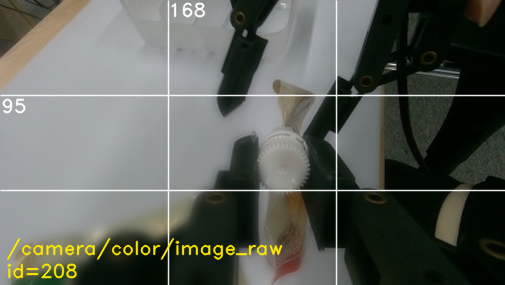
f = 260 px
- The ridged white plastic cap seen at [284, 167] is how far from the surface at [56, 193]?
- Just about 0.284 m.
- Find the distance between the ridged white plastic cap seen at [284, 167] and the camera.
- Depth: 0.093 m.
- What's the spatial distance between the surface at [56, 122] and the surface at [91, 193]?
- I'd say 0.120 m.
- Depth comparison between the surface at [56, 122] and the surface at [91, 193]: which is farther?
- The surface at [56, 122], by depth.
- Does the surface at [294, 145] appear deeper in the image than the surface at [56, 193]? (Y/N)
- N
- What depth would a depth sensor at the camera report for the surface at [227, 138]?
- It's 0.292 m away.
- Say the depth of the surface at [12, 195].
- I'd say 0.272 m.
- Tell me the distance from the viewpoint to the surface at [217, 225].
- About 0.062 m from the camera.
